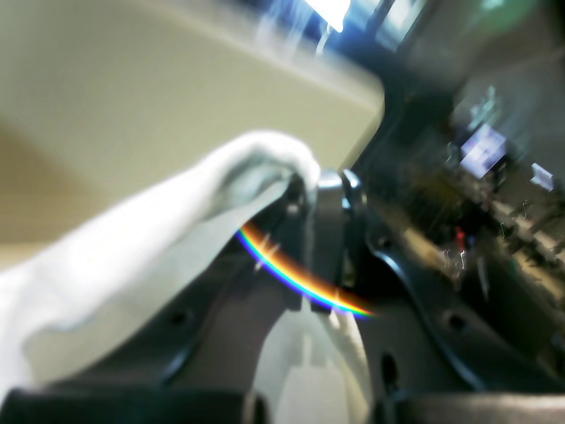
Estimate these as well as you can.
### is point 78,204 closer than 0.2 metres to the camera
nope

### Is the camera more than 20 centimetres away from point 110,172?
yep

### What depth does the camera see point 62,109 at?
roughly 0.386 metres

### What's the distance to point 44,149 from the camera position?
roughly 0.405 metres

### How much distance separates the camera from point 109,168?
roughly 0.446 metres

